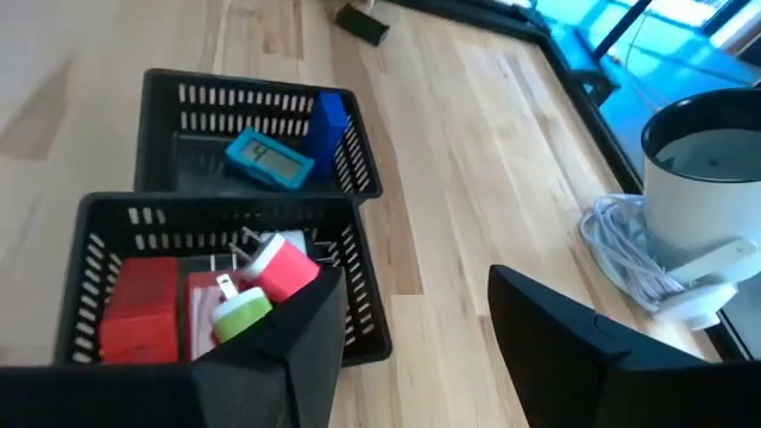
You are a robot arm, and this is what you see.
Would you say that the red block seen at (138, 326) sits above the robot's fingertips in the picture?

No.

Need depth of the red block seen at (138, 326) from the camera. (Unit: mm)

The range from the camera to the red block seen at (138, 326) is 169 millimetres.

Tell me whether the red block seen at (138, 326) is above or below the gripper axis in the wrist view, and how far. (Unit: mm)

In the gripper frame, the red block seen at (138, 326)'s up/down displacement from the approach line is 50 millimetres down.

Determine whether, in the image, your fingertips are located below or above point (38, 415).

The fingertips appear above point (38, 415) in the image.

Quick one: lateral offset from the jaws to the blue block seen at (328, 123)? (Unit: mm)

Lining my fingers up with the blue block seen at (328, 123) takes a sideways move of 55 millimetres left.

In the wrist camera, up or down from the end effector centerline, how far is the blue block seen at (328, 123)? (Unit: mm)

In the wrist view, the vertical jog that puts the tool tip in line with the blue block seen at (328, 123) is 18 millimetres up.

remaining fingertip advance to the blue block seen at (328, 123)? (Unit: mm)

Looking down the gripper's axis, the fingertips are behind the blue block seen at (328, 123) by 195 millimetres.

